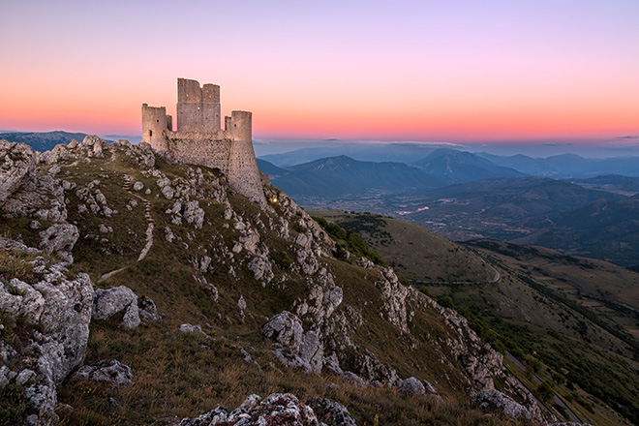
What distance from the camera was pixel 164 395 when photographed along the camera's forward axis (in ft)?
35.9

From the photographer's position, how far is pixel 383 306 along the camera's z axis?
164ft

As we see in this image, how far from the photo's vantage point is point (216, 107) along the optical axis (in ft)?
190

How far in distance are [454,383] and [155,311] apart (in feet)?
152

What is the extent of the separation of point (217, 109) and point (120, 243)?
39889 mm

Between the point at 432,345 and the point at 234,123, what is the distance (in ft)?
187

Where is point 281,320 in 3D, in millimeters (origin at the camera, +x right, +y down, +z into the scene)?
(-2977, 8403, 22703)

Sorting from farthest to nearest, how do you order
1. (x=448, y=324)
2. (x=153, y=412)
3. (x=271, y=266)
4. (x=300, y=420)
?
1. (x=448, y=324)
2. (x=271, y=266)
3. (x=153, y=412)
4. (x=300, y=420)

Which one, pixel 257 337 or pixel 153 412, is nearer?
pixel 153 412

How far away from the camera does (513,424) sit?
15.0 meters

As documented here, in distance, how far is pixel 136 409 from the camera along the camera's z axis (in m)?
9.66

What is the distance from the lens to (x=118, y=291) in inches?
613

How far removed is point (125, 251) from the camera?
83.3 ft

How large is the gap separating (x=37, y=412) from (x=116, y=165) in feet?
149

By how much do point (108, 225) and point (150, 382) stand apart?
21534 millimetres

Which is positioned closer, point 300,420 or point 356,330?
point 300,420

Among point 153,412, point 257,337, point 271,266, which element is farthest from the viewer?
point 271,266

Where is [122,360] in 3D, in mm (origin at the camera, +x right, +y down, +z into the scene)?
(-8212, 6154, 12156)

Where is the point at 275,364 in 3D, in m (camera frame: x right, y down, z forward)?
(-2.66, 9.14, 17.59)

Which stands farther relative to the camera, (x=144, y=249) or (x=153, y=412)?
(x=144, y=249)

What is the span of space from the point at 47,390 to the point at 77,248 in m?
20.5

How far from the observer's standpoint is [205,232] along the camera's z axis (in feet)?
114

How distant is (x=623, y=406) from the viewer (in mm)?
79375
